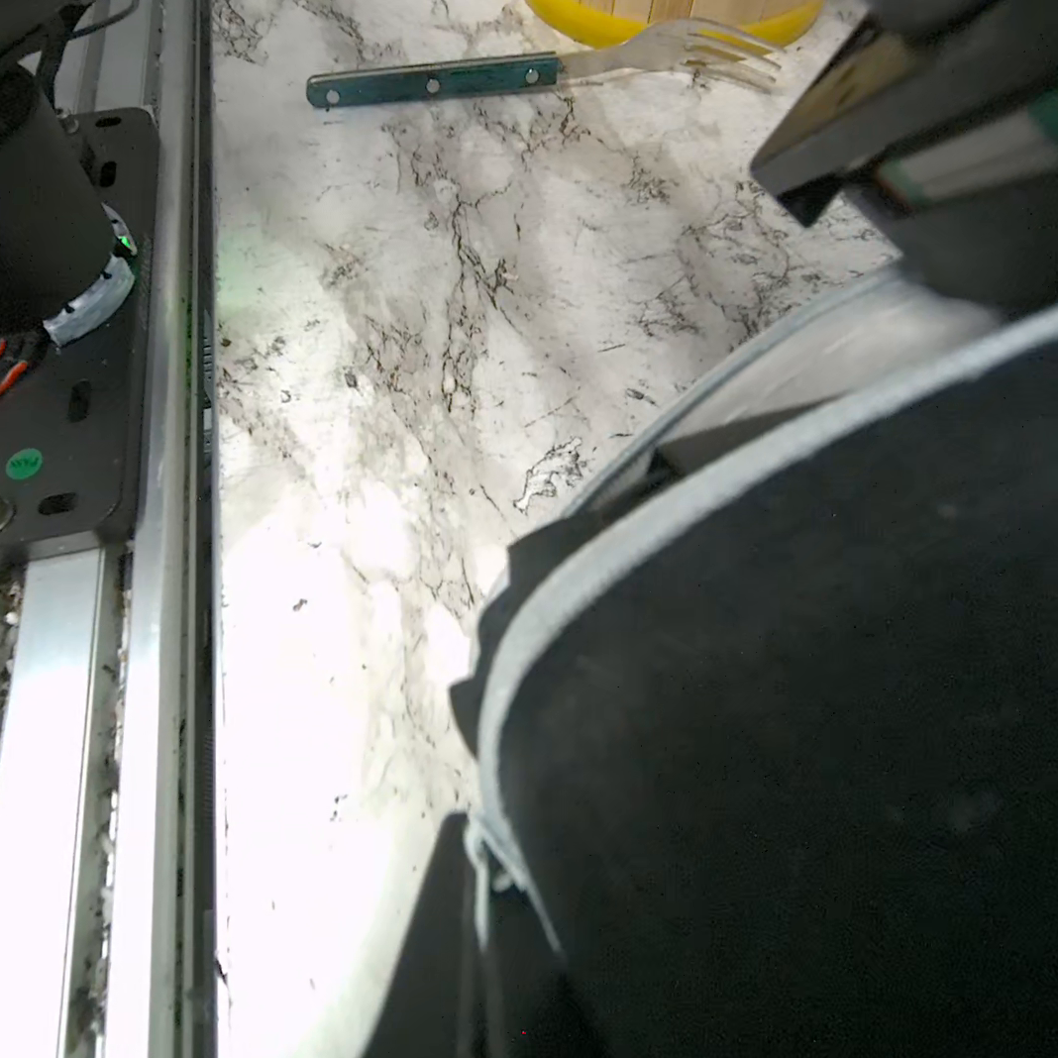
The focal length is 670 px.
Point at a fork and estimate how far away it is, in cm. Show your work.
Pixel: (725, 53)
Edges: (372, 68), (771, 52)
Size in the image = sqrt((771 - 372)^2 + (68 - 52)^2) = 399 px
Actual size: about 20.7 cm
Depth = focal length * actual size / size in the image = 670 * 20.7 / 399 = 34.8 cm
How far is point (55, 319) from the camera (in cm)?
22.6
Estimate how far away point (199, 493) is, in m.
0.214
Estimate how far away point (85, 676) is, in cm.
18.4
